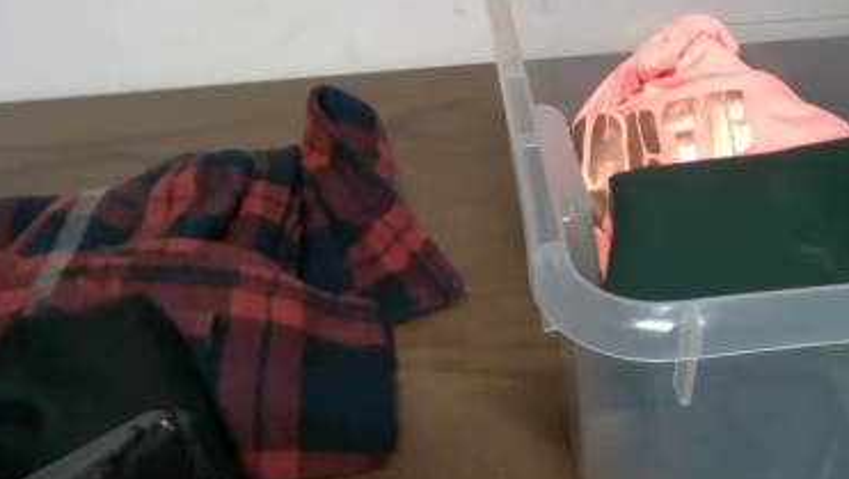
I want a half-size crop that includes the part of the pink garment at 680,106. Which half do I discard, right or left?
Answer:
Left.
If you had to point to where the pink garment at 680,106 is, would you point left or right of centre?
Answer:
Right.
